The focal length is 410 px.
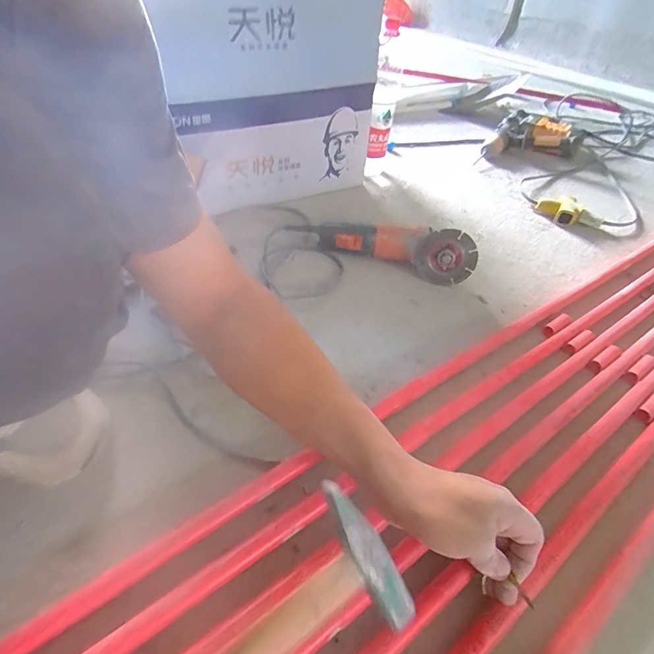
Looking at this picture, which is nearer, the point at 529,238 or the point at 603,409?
the point at 603,409

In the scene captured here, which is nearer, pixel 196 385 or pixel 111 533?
pixel 111 533

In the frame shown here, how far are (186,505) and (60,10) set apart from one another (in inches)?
68.06

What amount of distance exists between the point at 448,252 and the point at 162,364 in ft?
1.583

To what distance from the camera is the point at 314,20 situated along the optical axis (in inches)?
27.97

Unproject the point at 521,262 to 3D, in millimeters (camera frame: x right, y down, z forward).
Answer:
(376, -125, 788)

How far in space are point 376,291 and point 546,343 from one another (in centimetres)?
27.3

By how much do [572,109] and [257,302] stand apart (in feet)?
5.919

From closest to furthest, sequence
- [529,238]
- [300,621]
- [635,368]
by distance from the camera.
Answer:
[300,621]
[635,368]
[529,238]

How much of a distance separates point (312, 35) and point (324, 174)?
26.2 cm

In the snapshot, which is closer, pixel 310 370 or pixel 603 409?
pixel 310 370

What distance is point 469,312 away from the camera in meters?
0.665

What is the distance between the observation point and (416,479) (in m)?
0.317

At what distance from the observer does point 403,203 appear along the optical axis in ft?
3.105

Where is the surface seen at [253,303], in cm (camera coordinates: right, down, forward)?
(-6.5, -2.1, 36.1)

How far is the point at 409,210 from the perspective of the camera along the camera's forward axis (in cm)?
92.2

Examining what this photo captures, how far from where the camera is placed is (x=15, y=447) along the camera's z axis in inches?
15.66

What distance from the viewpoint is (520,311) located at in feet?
2.246

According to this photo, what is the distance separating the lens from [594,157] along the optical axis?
1.240 meters

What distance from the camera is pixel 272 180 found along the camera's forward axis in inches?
33.62

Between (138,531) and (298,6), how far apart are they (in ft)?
2.612

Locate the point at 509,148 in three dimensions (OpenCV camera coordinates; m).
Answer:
(0.558, -0.546, 1.246)

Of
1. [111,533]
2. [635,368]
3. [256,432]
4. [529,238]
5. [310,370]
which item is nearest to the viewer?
[310,370]
